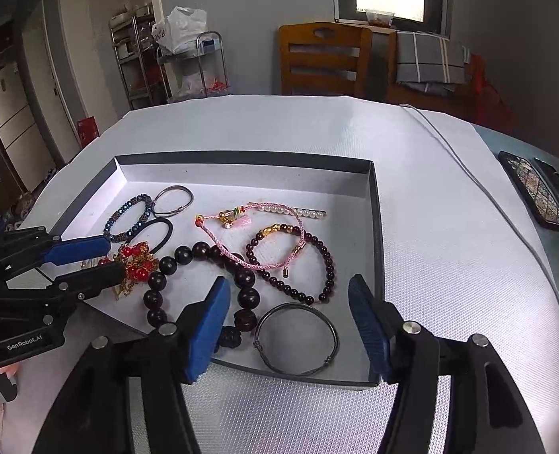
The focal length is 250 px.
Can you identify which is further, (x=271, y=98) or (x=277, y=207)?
(x=271, y=98)

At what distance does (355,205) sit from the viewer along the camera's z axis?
20.9 centimetres

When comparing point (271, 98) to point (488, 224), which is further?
point (271, 98)

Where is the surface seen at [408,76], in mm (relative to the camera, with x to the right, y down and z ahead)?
(495, -582, 721)

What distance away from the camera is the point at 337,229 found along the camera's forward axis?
0.193 meters

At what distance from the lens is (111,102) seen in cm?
172.0

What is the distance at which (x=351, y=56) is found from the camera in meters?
0.814

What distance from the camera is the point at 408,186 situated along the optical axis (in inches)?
8.85

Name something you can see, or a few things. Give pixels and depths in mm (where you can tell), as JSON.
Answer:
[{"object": "white tabletop", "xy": [449, 238], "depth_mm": 177}, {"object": "thin metal bangle", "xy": [297, 338]}]

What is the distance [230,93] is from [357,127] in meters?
1.053

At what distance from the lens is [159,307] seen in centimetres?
15.0

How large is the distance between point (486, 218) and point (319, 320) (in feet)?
0.669

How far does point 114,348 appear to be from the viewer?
0.062 metres

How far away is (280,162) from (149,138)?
0.290m

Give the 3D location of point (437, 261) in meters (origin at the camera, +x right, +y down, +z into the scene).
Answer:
(0.125, 0.028, 0.164)

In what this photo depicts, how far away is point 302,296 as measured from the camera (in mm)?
153

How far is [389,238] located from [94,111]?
249.0cm

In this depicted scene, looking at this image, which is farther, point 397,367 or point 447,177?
point 447,177
